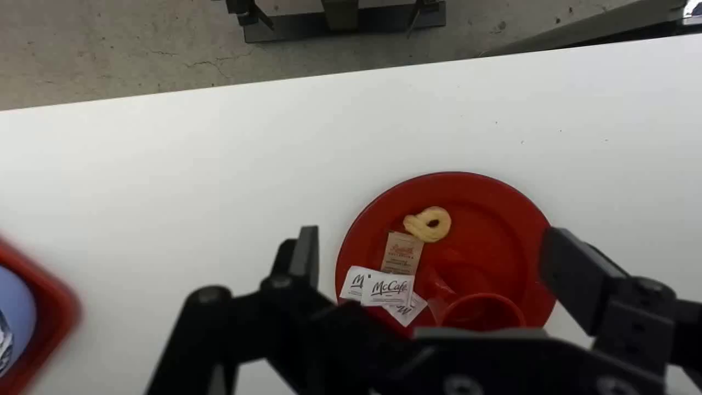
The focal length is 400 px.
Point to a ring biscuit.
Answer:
(431, 224)

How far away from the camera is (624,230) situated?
46.7cm

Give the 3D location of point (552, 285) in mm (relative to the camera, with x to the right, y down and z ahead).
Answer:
(75, 33, 151)

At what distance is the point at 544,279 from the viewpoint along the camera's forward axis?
0.16 metres

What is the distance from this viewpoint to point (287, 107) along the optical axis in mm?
442

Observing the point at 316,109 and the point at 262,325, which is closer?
the point at 262,325

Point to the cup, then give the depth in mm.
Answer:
[482,313], 492 mm

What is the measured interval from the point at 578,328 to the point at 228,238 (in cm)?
44.4

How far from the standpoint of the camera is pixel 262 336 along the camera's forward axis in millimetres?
112

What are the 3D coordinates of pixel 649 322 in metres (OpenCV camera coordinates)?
(0.070, 0.029, 0.094)

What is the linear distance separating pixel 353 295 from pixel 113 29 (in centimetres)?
137.2

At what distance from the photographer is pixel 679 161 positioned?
0.45m

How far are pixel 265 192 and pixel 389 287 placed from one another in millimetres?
184

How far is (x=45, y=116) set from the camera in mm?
451

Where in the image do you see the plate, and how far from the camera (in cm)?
(450, 184), 44.5 cm

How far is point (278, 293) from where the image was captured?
0.11 m

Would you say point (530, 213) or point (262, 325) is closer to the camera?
point (262, 325)

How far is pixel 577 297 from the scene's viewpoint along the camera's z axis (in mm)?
136

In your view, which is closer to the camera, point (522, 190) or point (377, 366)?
point (377, 366)

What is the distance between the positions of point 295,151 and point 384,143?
0.10 meters
